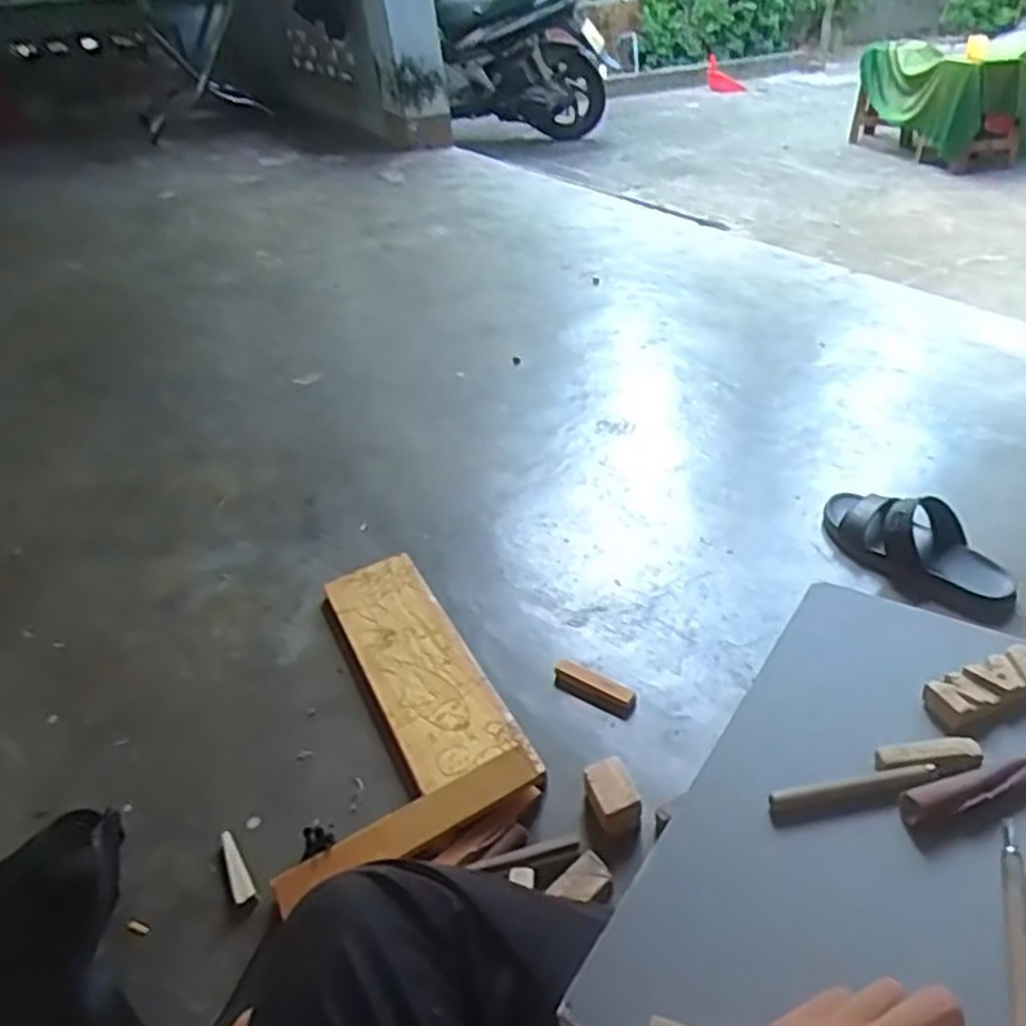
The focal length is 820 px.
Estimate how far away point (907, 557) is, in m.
1.041
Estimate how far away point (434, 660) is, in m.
0.933
